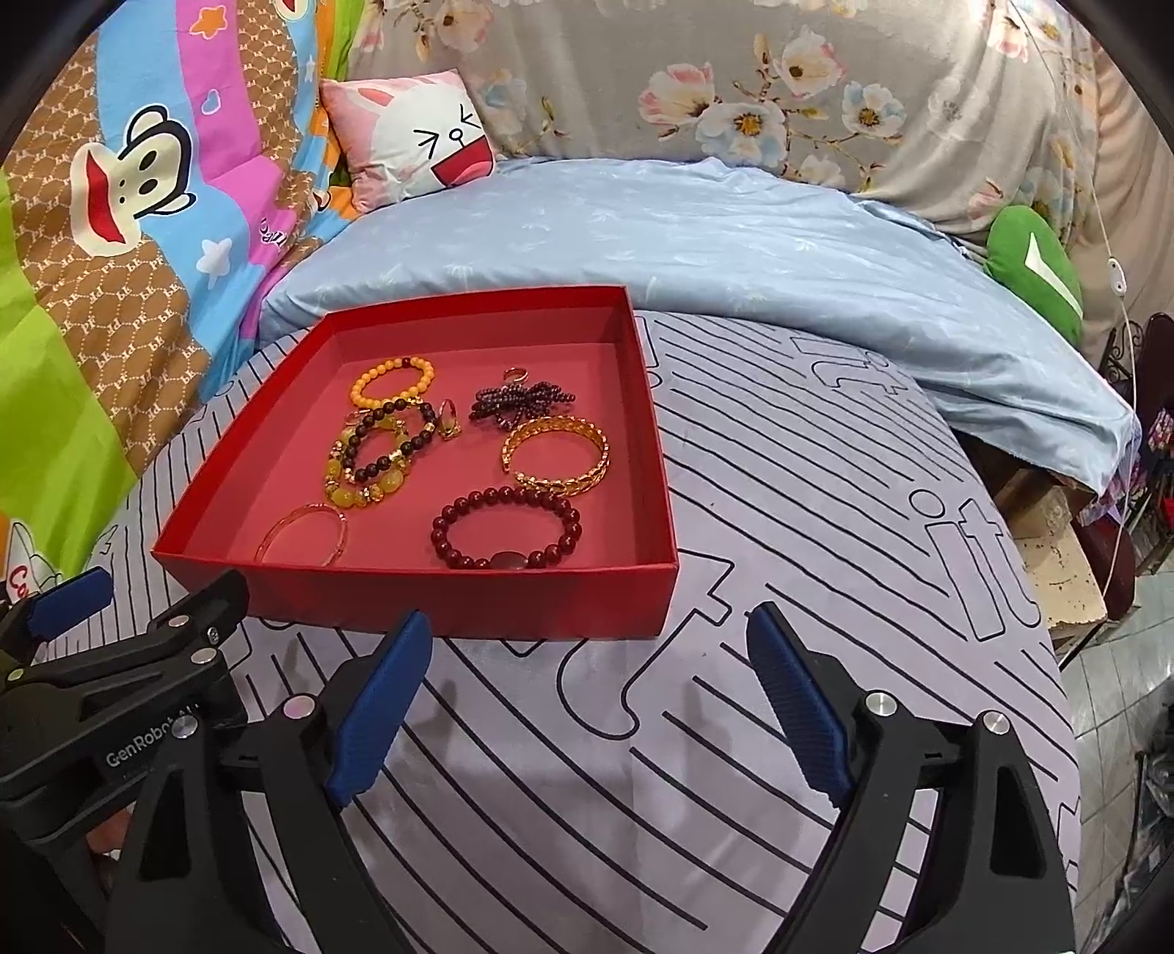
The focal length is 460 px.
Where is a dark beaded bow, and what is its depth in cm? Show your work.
Location: (511, 402)
Opposite edges: (469, 416), (565, 392)
Apparent span = sqrt((565 - 469)**2 + (416 - 392)**2) = 99 px
Actual span ~ 6.1 cm
Distance = focal length * actual span / apparent span = 460 * 6.1 / 99 = 28.3 cm
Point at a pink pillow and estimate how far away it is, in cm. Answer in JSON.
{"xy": [413, 137], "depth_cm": 64.7}
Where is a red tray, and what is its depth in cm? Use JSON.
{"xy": [577, 339], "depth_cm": 33.5}
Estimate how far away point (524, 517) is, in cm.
22.0
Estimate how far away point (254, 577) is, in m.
0.15
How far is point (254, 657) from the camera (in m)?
0.16
